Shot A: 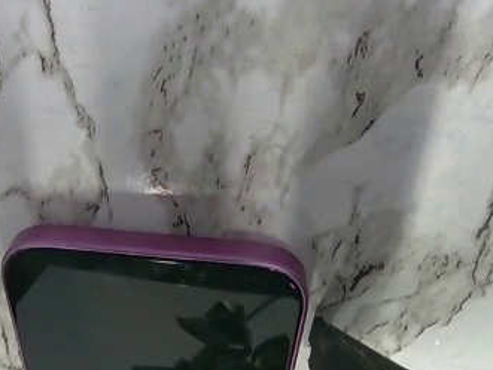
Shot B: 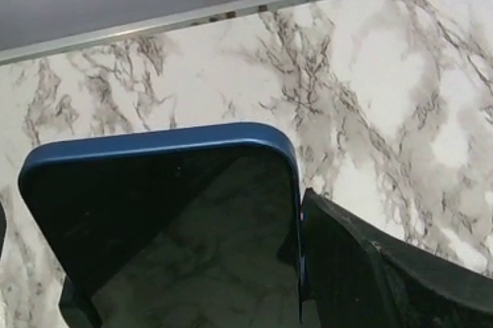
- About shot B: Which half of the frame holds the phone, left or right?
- left
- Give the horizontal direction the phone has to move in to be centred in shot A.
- right
